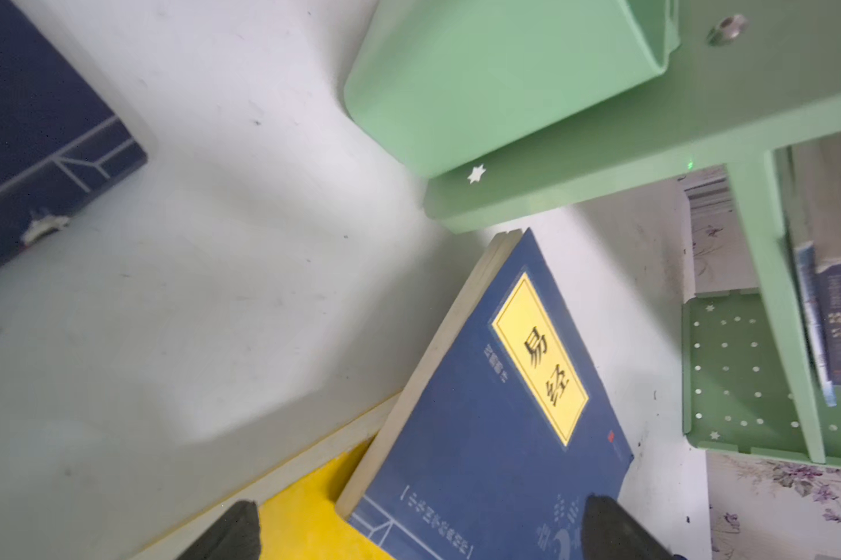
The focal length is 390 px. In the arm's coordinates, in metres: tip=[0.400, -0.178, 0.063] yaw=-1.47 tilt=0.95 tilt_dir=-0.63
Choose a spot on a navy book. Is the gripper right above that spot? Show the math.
Navy book: pixel (496, 447)
Spot straight below the gripper: (348, 496)
Offset right in the picture ≈ 0.072 m
Offset up in the picture ≈ 0.006 m
Picture right, in the arm's axes = (cos(yaw), sin(yaw)) = (cos(-1.47), sin(-1.47)) = (0.101, -0.995)
Picture up, in the arm's axes = (-sin(yaw), cos(yaw)) = (0.995, 0.101)
Move = offset right * picture right + offset up * picture up = 0.072 * (0.101, -0.995) + 0.006 * (0.995, 0.101) = (0.013, -0.071) m
New position = tip + move = (0.400, -0.178) + (0.013, -0.071) = (0.413, -0.249) m
Length of the move = sqrt(0.013^2 + (-0.071)^2) = 0.072 m
Lined up (within 0.02 m)? 0.072 >= 0.02, so no
